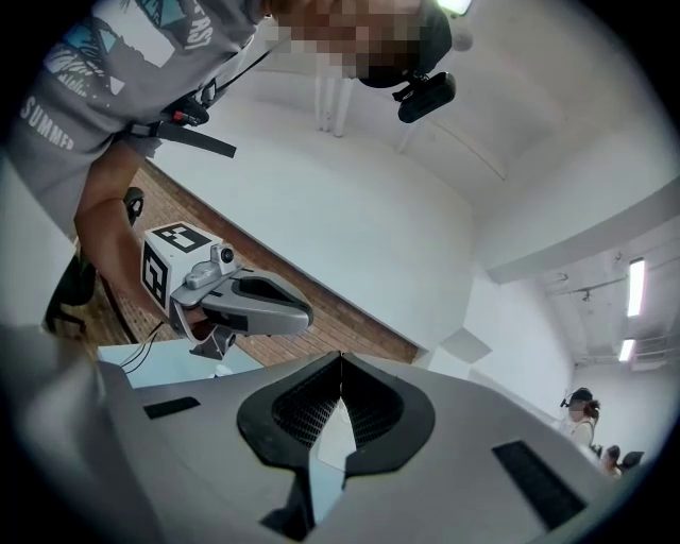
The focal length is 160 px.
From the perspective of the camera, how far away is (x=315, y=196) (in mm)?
1137

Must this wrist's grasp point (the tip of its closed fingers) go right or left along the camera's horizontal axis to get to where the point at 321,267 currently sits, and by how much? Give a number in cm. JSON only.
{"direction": "left", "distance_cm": 10.9}

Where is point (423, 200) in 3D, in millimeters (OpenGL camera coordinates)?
(771, 695, -1308)

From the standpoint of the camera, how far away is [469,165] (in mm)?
1154

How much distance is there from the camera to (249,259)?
108.4 cm

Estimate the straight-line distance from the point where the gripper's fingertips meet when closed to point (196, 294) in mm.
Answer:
147

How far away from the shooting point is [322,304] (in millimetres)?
1094

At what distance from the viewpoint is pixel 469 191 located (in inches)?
53.74

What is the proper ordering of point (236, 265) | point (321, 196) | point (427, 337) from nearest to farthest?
1. point (236, 265)
2. point (427, 337)
3. point (321, 196)

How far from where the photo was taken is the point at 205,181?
1.041 metres

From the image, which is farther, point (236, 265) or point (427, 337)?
point (427, 337)

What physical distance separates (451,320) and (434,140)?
64.69 inches

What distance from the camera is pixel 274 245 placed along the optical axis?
100.2cm

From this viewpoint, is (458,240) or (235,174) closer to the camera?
(235,174)

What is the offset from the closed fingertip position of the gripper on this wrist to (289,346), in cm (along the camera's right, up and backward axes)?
(-32.6, -42.1, -88.6)

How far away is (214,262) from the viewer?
16.2 centimetres

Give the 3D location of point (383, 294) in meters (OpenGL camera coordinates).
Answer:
(0.284, -0.127, -1.031)

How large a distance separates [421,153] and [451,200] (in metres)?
0.581

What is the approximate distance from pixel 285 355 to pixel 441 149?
7.387ft

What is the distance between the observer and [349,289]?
1.007 meters

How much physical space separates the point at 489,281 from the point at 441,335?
22.65 inches

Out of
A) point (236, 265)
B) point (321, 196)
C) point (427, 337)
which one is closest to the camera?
point (236, 265)

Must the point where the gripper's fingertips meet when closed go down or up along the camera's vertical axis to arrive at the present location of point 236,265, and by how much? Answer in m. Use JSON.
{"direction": "up", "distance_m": 0.067}

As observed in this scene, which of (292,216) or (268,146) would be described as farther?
(268,146)

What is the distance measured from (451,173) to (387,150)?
0.723 m

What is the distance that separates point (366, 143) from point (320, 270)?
1.448 metres

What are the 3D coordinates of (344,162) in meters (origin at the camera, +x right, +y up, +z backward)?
(0.046, 1.025, -1.276)
